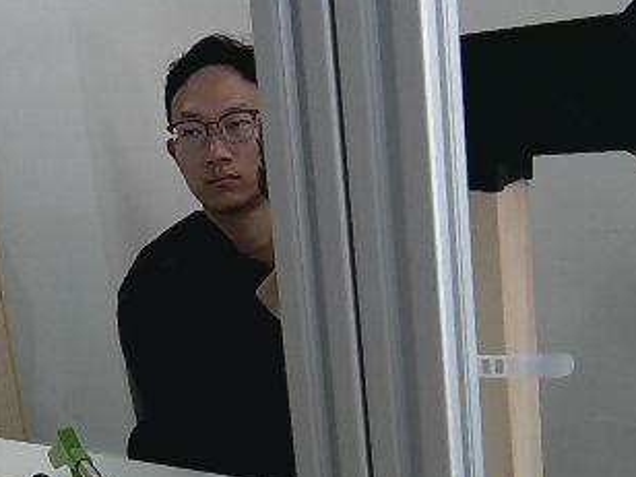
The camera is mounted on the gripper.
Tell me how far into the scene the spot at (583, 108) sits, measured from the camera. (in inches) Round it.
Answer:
About 36 in.
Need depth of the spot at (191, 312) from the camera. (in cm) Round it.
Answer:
About 141 cm.
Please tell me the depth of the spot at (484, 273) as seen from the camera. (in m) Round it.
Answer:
Its depth is about 0.98 m.
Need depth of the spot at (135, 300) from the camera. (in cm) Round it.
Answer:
146 cm, roughly.
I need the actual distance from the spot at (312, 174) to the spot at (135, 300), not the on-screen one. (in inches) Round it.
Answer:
Best guess: 46 in.
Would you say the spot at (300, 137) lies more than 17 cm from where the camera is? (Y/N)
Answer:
Y
